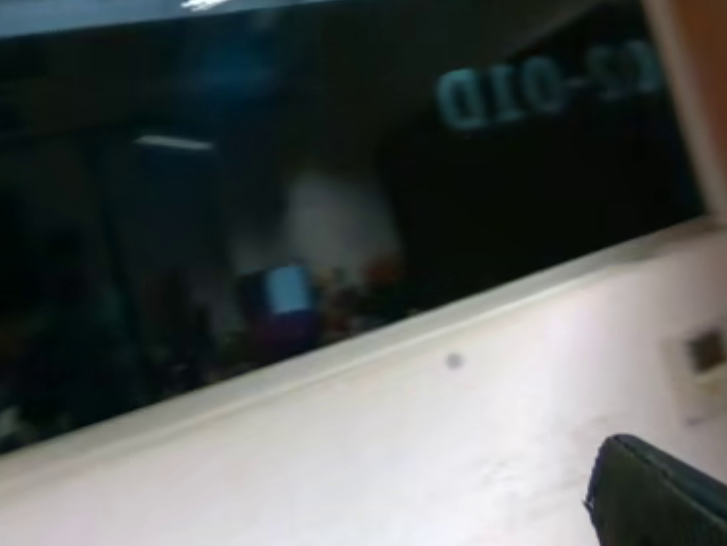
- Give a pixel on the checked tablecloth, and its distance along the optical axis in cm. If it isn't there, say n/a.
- n/a
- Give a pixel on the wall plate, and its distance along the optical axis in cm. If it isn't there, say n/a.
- (708, 353), 98.6 cm
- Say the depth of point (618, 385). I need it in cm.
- Along the camera's viewing axis, point (618, 385) is 91.4 cm out.
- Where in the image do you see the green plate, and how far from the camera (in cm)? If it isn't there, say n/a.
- n/a
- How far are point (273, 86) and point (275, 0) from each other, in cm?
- The estimated distance from point (275, 0) to point (273, 86) is 12.5 cm.
